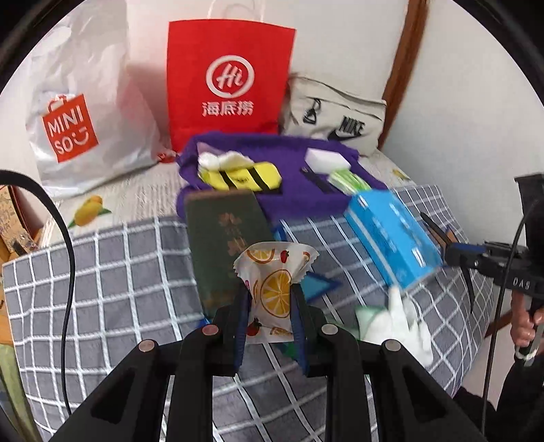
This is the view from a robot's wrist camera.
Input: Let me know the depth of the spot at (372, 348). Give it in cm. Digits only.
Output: 6.4
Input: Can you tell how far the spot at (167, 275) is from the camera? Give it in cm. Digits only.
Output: 20.0
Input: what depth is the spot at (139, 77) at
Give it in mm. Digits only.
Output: 319
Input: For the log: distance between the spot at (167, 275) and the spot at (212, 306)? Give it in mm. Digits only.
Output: 78
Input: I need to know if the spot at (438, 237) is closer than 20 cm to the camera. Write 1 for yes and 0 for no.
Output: 0
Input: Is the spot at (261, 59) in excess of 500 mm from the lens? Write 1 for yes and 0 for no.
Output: 0
